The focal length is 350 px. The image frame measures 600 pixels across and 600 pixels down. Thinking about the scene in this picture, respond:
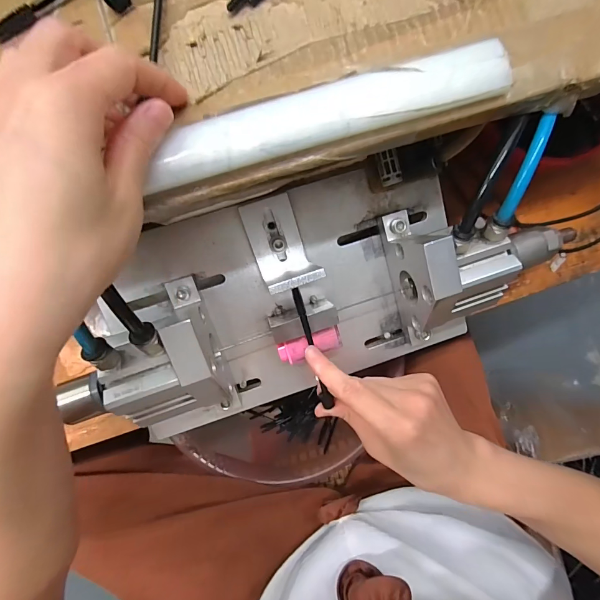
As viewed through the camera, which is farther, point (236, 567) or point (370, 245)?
point (236, 567)

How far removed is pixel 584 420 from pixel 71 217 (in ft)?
2.79

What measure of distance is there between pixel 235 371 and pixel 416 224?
0.621 feet

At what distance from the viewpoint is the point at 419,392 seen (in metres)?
0.23

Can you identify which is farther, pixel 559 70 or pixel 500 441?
pixel 500 441

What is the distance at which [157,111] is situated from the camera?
0.16m

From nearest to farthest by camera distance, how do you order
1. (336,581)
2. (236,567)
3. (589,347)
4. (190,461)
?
(336,581) → (236,567) → (190,461) → (589,347)

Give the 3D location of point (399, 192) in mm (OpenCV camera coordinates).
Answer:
(78, -85, 276)

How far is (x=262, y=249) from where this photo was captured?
0.26 metres

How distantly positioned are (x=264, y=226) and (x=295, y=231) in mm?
23

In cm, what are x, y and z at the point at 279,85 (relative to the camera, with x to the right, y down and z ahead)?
(-1.1, -11.4, 18.6)

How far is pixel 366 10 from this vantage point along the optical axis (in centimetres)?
19.0

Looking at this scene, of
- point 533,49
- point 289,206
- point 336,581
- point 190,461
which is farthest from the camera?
point 190,461

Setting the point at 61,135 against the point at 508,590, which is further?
the point at 508,590

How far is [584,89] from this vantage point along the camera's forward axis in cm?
19.3

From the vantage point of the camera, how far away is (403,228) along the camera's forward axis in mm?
262

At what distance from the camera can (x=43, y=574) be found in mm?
198

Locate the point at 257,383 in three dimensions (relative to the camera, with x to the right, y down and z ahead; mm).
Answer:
(-34, 68, 287)

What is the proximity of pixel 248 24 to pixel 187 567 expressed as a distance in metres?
0.48

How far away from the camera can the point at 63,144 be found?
0.377 ft

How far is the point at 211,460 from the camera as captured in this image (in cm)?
46.5

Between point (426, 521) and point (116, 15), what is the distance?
476 millimetres

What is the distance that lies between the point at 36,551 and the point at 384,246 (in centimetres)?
28.5
